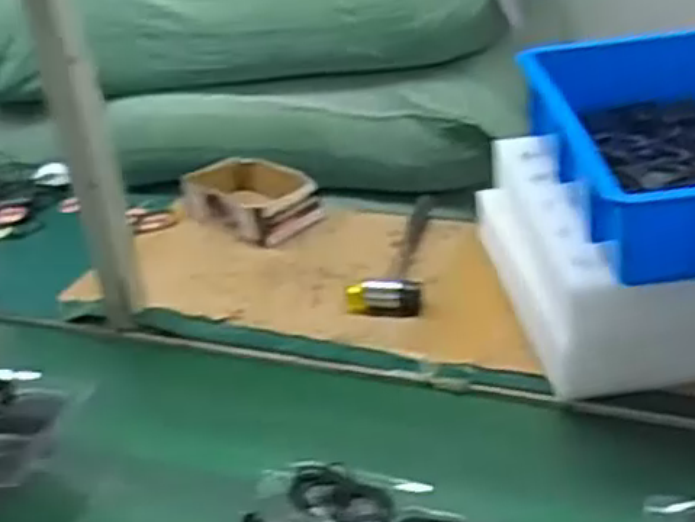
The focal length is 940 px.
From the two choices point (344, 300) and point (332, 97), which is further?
point (332, 97)

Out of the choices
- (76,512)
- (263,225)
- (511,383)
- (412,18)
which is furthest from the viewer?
(412,18)

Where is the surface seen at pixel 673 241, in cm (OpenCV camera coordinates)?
(27.5, -1.6, 79.2)

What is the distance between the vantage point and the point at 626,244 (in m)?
0.790

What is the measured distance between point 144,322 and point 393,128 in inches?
38.22

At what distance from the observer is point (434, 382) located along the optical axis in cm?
94.1

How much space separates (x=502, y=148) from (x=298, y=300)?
299 millimetres

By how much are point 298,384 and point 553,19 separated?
190.9cm

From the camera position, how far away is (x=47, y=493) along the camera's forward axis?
2.666 feet

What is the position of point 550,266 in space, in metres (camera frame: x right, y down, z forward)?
(0.198, 0.005, 0.916)

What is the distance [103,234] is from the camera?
1026mm

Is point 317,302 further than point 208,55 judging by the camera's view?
No

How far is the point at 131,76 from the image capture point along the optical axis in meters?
2.065

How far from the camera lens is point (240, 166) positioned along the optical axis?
1371 millimetres

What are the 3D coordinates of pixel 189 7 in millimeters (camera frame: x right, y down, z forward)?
(-334, -534, 2005)

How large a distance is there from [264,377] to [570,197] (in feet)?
1.162

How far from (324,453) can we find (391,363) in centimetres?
14.2

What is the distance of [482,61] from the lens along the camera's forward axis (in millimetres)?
1860

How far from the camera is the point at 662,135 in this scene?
3.414 ft

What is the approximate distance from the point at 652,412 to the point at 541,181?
0.901 feet

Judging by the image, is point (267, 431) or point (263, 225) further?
point (263, 225)

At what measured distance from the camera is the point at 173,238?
1.307 m

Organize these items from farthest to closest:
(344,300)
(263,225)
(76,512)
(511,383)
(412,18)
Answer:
(412,18) → (263,225) → (344,300) → (511,383) → (76,512)
